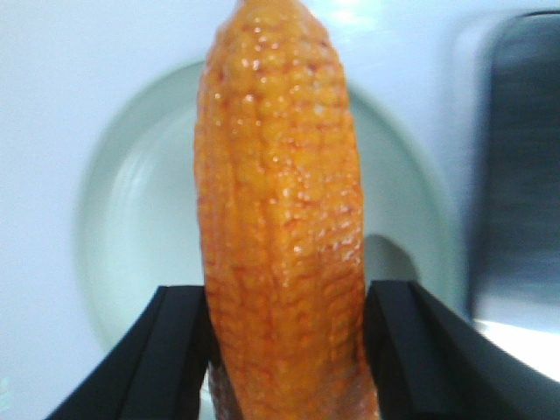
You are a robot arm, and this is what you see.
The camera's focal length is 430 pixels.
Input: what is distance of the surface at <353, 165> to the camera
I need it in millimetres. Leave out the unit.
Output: 105
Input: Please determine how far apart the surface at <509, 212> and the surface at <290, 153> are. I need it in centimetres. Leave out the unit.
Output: 11.5
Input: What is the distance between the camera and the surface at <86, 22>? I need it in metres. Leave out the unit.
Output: 0.273
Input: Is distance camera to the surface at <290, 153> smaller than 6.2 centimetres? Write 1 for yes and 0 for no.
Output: 0
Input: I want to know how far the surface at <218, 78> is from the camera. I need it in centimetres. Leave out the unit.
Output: 9.8
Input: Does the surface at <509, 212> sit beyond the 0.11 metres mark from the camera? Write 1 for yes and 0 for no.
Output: 1
